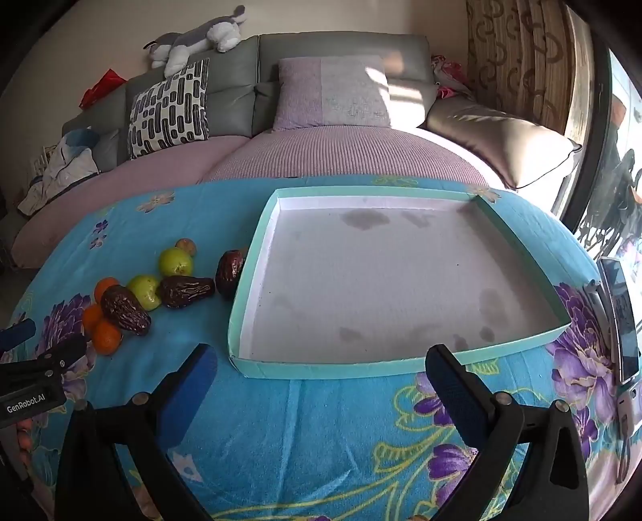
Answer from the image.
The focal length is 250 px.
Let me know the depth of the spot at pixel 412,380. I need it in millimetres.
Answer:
154 mm
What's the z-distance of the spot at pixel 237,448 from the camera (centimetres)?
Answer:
12.3 cm
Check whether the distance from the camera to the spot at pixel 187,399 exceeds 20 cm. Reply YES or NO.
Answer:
NO
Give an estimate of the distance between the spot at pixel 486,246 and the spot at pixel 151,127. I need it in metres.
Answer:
1.079 m
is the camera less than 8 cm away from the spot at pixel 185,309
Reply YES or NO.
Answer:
NO
